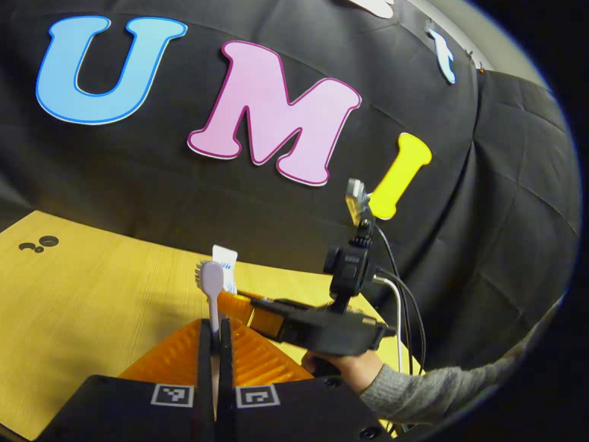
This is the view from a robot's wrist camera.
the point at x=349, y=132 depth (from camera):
58.4 centimeters.
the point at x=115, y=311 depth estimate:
32.2 centimeters.
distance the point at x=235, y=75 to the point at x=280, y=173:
28.3 centimeters.
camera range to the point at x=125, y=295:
37.2 centimeters.
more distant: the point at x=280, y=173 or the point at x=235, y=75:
The point at x=280, y=173.
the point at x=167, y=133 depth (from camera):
43.6 centimeters.
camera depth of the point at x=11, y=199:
30.9 centimeters.
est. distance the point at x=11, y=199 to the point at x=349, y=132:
95.8 centimeters.
